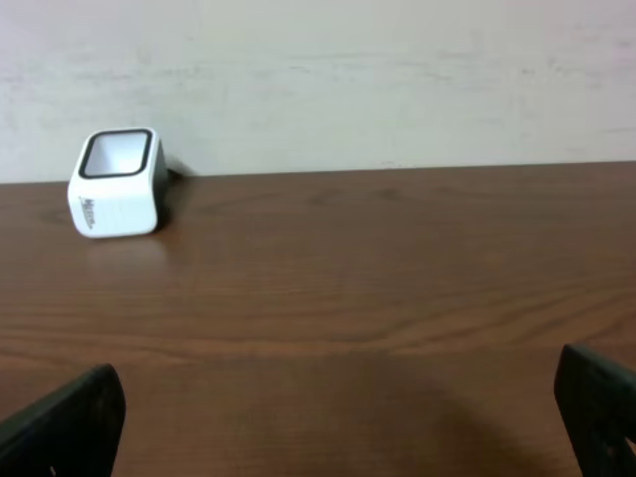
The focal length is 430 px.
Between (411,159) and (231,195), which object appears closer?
(231,195)

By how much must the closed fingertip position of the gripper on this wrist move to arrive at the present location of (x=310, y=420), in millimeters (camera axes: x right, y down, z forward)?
(-6, 82, 180)

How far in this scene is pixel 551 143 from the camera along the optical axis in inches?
23.46

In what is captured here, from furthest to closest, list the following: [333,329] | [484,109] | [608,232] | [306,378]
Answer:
[484,109]
[608,232]
[333,329]
[306,378]

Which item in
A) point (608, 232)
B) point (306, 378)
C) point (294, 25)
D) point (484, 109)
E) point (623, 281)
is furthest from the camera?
point (484, 109)

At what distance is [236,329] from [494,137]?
45.0 centimetres

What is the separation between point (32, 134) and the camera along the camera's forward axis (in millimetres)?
589

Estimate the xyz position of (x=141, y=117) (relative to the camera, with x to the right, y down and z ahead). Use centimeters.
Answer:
(-23.6, -16.2, 57.7)

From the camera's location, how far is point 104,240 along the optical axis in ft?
1.562

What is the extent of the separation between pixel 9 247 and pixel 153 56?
0.914ft

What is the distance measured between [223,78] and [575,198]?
18.47 inches

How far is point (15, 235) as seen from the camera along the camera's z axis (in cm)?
49.2

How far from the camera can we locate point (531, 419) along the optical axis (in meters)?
0.268

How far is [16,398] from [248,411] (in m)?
0.164

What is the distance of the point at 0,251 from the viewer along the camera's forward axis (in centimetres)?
46.5

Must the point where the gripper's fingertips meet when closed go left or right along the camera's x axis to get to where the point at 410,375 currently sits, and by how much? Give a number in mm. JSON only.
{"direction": "right", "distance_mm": 63}

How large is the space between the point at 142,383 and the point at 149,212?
0.217 metres

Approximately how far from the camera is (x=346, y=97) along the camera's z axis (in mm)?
564

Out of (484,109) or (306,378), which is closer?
(306,378)

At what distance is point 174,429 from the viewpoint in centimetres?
27.3

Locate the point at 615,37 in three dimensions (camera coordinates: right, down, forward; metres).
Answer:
(0.374, -0.253, 0.526)

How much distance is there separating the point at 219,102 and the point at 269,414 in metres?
0.422

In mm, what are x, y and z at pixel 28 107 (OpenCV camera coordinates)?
(-383, -173, 571)

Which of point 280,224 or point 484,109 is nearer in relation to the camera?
point 280,224

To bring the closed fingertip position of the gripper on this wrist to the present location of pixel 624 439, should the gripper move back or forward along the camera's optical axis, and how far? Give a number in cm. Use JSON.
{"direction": "back", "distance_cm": 1.8}

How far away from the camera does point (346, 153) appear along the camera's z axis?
1.979ft

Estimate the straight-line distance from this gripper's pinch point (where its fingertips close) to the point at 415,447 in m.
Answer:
0.193
